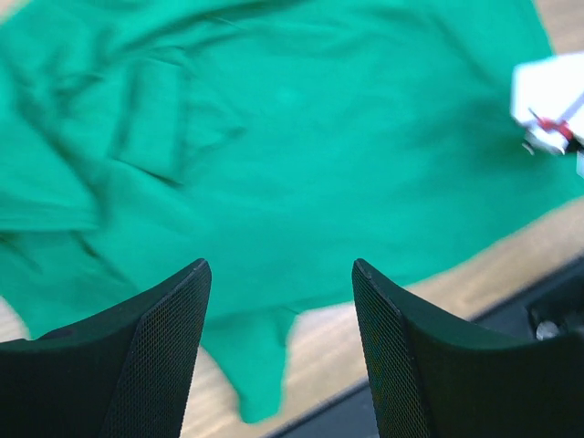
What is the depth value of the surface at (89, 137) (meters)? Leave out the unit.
0.249
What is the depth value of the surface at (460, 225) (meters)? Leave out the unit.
0.344
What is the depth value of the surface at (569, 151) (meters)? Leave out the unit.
0.268
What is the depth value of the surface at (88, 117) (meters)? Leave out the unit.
0.249
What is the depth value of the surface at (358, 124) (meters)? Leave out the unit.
0.313
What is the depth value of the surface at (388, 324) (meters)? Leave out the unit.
0.096
